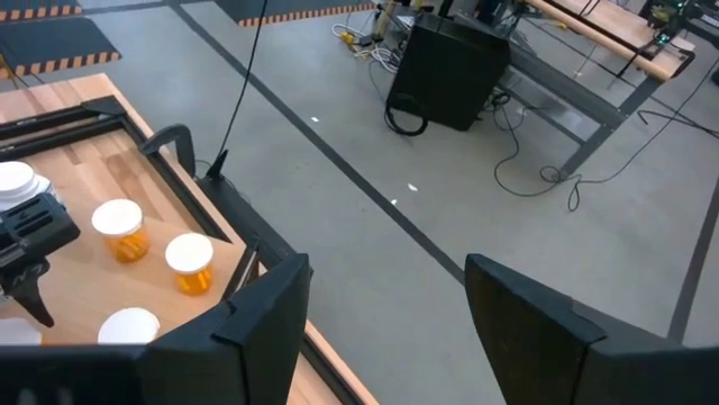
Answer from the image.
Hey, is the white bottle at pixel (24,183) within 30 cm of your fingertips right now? No.
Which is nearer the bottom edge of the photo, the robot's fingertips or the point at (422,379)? The point at (422,379).
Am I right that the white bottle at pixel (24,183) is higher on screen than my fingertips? Yes.
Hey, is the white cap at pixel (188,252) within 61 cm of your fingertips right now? Yes.
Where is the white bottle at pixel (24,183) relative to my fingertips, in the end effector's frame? 34.0 cm to the left; 5.1 cm down; 24.4 cm forward.
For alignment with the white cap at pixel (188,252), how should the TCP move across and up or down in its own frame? 18.4 cm to the left; 12.1 cm down.
